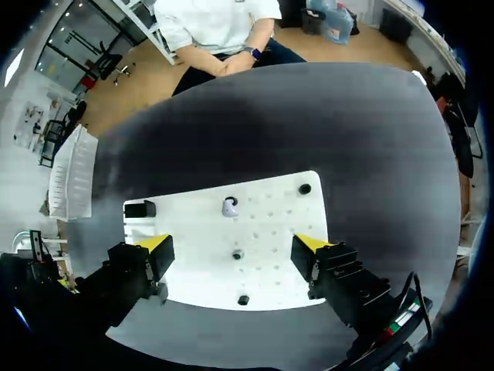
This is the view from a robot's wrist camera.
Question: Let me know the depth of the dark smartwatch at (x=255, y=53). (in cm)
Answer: approximately 42.3 centimetres

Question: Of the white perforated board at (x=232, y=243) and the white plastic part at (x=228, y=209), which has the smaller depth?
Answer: the white plastic part

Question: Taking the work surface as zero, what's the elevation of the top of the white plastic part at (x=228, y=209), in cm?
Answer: approximately 4.2 centimetres

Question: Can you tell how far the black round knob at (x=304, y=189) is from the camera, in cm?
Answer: approximately 15.9 centimetres

